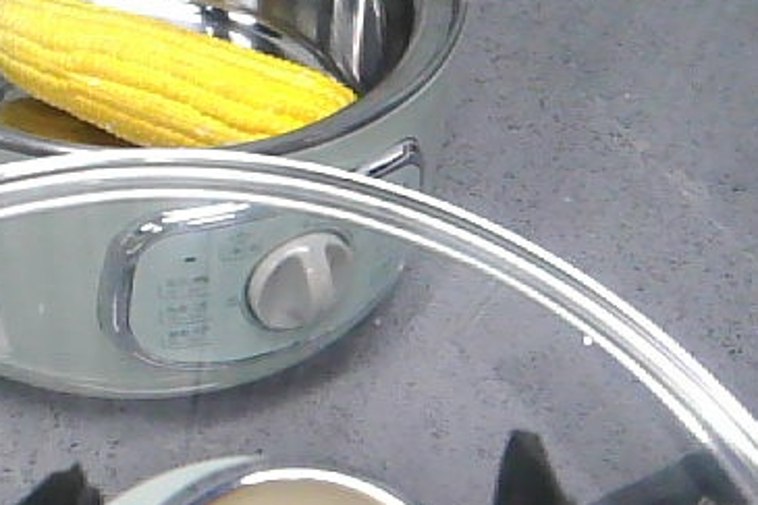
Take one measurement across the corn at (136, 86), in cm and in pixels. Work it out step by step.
Physical span ≈ 4.8 cm
Endpoints: (120, 137), (157, 20)
Span in the image = √((157 - 120)² + (137 - 20)²) = 123 px
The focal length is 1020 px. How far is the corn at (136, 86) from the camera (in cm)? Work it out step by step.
Distance from the camera = focal length × physical span / span in the image = 1020 × 4.8 / 123 = 39.8 cm
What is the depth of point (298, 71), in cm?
39.6
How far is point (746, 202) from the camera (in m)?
0.528
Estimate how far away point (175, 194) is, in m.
0.194
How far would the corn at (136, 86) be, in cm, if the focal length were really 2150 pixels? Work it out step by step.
Distance from the camera = focal length × physical span / span in the image = 2150 × 4.8 / 123 = 83.9 cm
